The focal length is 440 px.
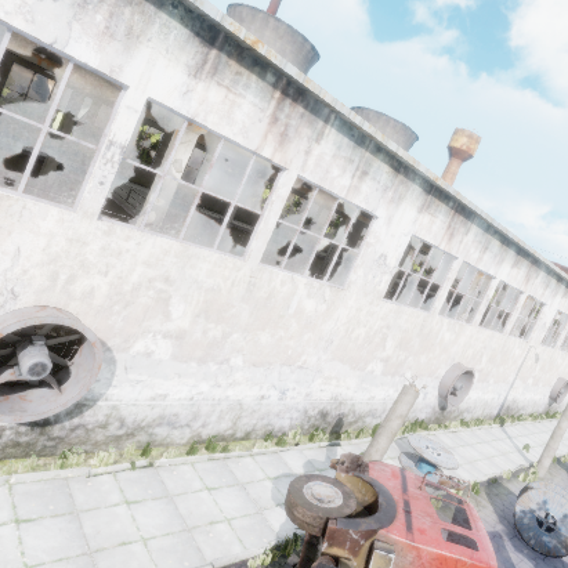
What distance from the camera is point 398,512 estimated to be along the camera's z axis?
8001mm

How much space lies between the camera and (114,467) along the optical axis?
11025 mm

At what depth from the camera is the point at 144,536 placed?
969cm

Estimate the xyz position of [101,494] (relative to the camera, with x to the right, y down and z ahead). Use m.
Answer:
(-3.75, 4.39, 10.35)

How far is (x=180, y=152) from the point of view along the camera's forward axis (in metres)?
12.5

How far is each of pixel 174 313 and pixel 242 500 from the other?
16.4 ft

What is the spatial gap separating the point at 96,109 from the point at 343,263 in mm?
21003

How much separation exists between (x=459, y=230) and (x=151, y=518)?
13.8 m

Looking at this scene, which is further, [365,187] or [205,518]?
[365,187]

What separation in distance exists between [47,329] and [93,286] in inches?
49.8

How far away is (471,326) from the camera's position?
67.5 feet

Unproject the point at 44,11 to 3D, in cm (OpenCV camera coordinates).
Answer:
(-382, -446, 745)

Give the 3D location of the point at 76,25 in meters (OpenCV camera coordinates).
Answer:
(-3.46, -4.43, 7.74)

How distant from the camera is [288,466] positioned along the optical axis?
1386cm

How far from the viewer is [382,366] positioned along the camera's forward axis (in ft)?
56.7

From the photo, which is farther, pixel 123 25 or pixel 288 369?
pixel 288 369

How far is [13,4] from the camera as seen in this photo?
722cm

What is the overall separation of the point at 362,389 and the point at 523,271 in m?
11.5

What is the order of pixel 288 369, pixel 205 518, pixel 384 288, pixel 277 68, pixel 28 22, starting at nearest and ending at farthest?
pixel 28 22 < pixel 277 68 < pixel 205 518 < pixel 288 369 < pixel 384 288

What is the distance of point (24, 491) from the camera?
32.0 ft

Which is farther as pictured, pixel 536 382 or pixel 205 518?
pixel 536 382

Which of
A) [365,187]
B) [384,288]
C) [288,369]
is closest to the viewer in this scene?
[365,187]

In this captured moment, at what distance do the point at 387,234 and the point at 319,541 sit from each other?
30.6ft
